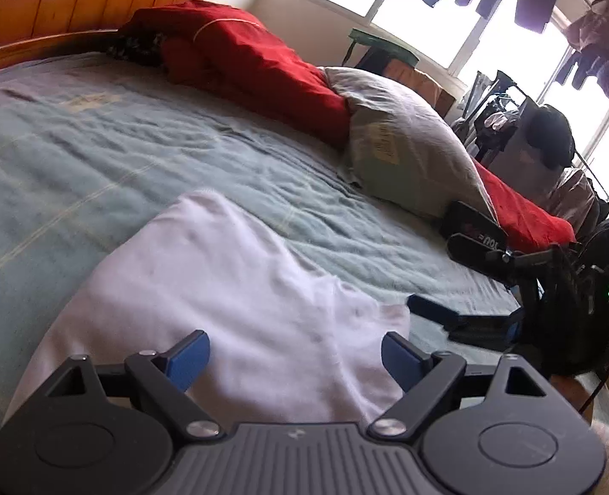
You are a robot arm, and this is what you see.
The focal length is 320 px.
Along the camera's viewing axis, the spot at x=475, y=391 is 81 millimetres out.
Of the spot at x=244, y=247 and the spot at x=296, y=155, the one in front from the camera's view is the spot at x=244, y=247.
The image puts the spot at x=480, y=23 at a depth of 1774 millimetres.
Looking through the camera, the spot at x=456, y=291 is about 476 millimetres away.
